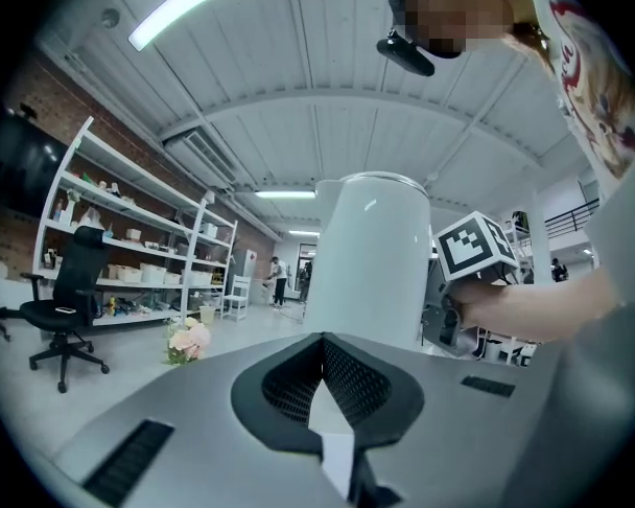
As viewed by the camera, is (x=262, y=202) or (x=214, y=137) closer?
(x=214, y=137)

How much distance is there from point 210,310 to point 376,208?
3.074m

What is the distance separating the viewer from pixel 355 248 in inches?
6.04

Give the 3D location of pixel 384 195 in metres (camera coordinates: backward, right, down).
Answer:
(-0.148, 0.068, -0.059)

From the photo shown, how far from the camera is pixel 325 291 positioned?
16.7cm

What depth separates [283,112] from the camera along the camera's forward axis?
163.0 centimetres

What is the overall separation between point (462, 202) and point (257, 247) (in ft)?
20.414

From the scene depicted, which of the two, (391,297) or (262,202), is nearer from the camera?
(391,297)

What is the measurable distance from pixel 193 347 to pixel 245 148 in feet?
9.723

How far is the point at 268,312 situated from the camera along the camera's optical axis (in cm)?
402.3

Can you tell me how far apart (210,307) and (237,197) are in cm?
299.1

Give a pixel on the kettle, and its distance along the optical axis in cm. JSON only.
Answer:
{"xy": [371, 257], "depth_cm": 14.8}

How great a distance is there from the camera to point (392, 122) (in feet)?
5.092

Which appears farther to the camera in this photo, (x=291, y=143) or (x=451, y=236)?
(x=291, y=143)

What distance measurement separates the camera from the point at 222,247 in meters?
3.644

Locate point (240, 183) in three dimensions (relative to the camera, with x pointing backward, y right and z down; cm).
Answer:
(-339.7, -182.5, -166.1)

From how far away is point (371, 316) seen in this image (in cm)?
14.0

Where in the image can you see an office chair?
(68,309)

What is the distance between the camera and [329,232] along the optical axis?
0.178 m
